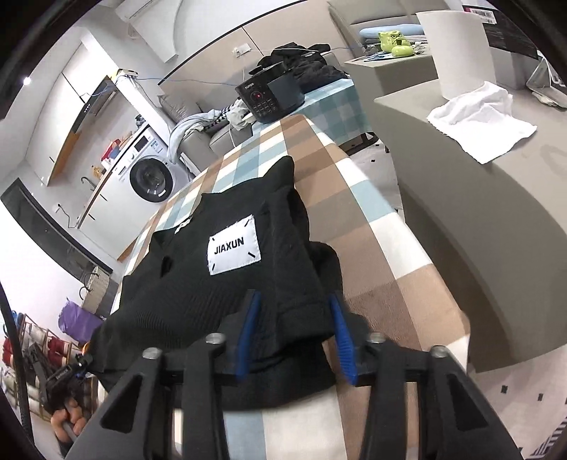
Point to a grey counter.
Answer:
[496,219]

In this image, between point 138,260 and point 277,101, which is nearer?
point 138,260

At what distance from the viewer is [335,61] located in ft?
4.013

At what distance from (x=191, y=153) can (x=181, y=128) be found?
0.772ft

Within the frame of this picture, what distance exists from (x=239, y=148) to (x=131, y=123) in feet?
6.202

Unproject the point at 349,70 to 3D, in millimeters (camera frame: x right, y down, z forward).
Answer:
(239, -716, 669)

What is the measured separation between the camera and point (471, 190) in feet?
0.498

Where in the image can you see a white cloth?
[478,120]

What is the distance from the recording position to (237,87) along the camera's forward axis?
0.812m

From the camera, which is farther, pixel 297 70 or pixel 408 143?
pixel 297 70

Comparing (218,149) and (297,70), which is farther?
(218,149)

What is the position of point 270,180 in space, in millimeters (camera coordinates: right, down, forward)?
(-31, -88, 301)

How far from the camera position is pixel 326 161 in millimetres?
311

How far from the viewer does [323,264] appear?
0.195m

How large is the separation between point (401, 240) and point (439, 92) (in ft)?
0.781

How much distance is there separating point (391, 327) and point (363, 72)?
2.580ft

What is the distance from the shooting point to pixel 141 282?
35.3 cm

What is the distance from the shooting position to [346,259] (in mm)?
193

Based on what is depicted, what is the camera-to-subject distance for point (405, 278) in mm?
153

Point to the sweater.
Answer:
(227, 283)
